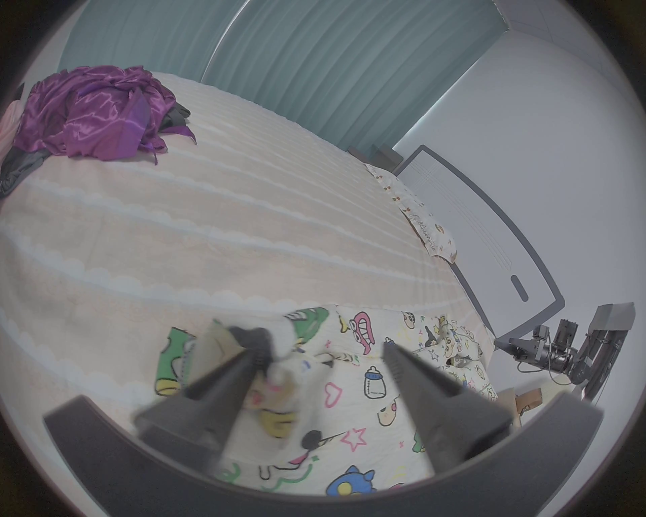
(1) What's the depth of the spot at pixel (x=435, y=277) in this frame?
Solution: The depth is 0.528 m.
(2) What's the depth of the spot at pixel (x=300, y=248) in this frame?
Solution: The depth is 0.230 m.
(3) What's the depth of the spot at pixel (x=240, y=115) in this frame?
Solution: The depth is 0.458 m.
